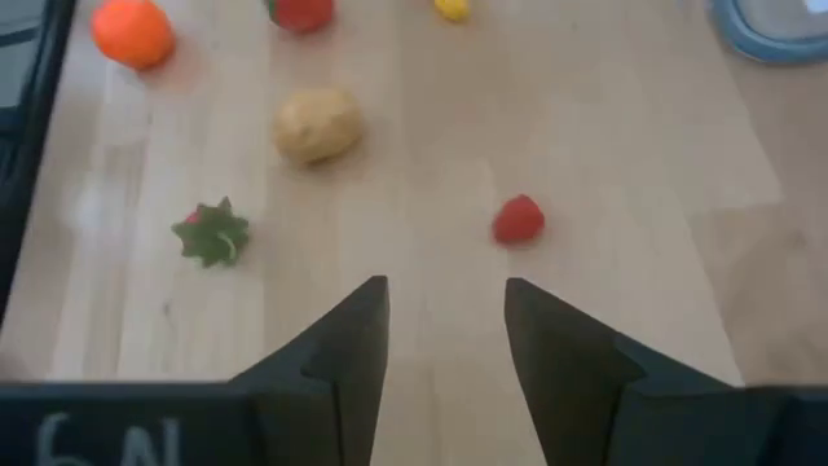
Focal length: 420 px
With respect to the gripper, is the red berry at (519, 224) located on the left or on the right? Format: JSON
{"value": "right"}

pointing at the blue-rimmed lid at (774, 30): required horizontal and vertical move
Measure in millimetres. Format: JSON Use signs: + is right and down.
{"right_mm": 189, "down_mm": -79}

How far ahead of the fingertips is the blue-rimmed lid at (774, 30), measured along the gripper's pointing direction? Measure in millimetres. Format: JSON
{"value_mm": 158}

